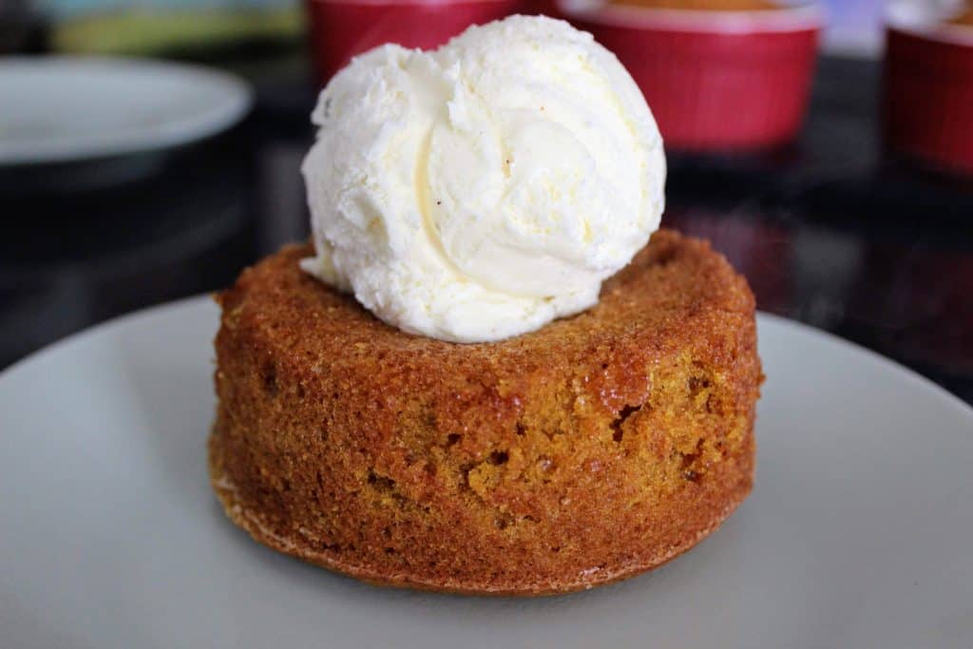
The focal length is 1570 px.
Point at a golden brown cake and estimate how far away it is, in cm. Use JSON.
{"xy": [489, 429], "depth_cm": 22.1}
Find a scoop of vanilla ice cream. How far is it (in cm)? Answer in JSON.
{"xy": [483, 179], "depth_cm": 23.0}
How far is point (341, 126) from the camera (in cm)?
24.0
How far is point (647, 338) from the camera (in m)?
0.231
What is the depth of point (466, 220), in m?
0.231
